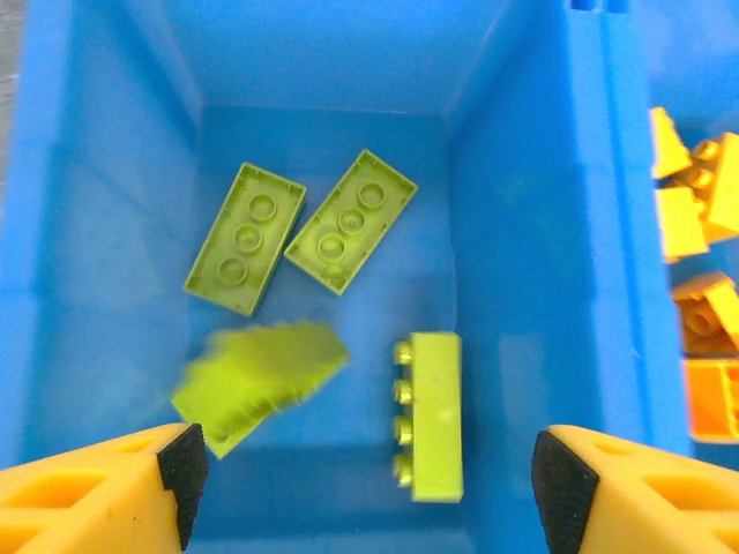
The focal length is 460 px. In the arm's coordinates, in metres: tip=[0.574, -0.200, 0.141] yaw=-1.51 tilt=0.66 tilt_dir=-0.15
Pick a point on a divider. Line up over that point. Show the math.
Divider: pixel (601, 231)
Where the gripper would land: (332, 403)
Error right in the picture ≈ 0.062 m
Error up in the picture ≈ 0.049 m
Picture right, in the arm's axes = (cos(yaw), sin(yaw)) = (cos(-1.51), sin(-1.51)) = (0.061, -0.998)
Picture up, in the arm's axes = (-sin(yaw), cos(yaw)) = (0.998, 0.061)
Move = error right × picture right + error up × picture up = 0.062 × (0.061, -0.998) + 0.049 × (0.998, 0.061) = (0.053, -0.059) m
Goal = tip + move = (0.574, -0.200) + (0.053, -0.059) = (0.627, -0.259) m
Distance to move = √(0.053² + (-0.059)²) = 0.079 m
Lined up to begin with (within 0.02 m)? 0.079 ≥ 0.02, so no
